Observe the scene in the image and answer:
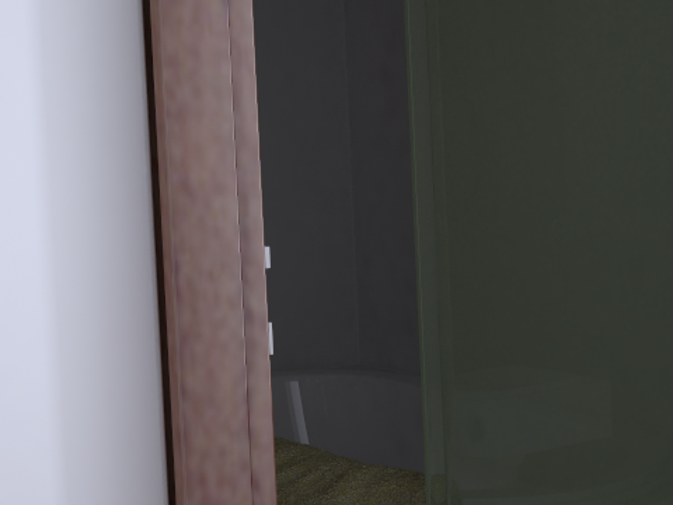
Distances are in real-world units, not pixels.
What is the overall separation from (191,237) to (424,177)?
126 centimetres

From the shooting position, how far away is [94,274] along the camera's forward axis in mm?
941

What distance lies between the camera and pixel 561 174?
1.88m

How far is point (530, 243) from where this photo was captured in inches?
77.0

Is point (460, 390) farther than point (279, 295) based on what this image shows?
No

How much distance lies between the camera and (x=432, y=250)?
217 cm

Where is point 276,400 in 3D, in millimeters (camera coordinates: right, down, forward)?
(-186, 459, 3883)

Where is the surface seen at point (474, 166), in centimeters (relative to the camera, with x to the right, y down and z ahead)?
(23, -14, 206)

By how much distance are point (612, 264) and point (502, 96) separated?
0.34 metres

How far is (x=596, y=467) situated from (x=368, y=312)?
7.64ft

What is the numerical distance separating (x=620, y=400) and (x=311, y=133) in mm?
2423

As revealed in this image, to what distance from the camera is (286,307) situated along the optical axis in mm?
4091

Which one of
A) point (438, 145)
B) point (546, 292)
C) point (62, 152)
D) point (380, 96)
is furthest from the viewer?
point (380, 96)

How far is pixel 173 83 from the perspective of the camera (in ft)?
2.99

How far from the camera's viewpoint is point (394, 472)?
2.57 metres

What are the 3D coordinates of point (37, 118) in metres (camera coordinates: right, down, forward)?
(-0.22, -0.10, 0.91)

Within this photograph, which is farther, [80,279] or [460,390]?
[460,390]

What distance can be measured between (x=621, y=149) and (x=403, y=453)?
81.7 inches

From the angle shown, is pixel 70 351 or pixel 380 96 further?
pixel 380 96

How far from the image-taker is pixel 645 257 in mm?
1754

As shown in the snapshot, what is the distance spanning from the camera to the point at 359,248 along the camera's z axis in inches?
165

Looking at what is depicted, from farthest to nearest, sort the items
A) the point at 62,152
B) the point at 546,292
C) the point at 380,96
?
the point at 380,96 > the point at 546,292 > the point at 62,152

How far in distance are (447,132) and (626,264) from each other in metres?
0.45
